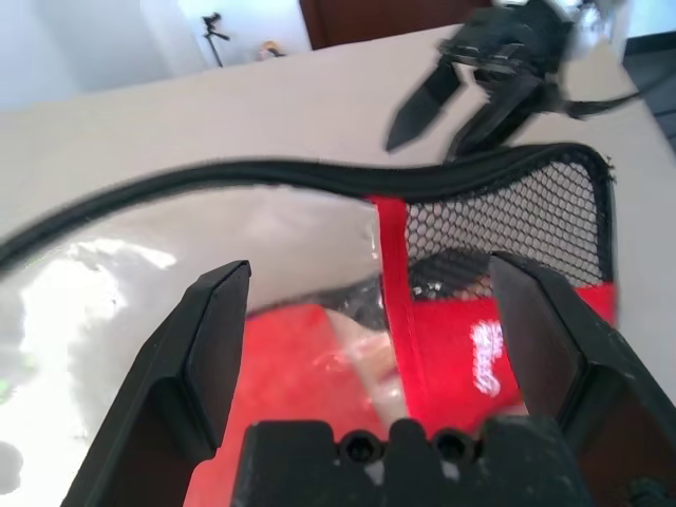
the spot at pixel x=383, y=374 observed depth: 25 cm
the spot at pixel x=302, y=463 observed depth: 6 cm
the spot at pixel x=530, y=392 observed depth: 9 cm
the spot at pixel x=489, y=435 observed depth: 6 cm
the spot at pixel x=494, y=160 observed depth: 21 cm
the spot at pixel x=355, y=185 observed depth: 19 cm
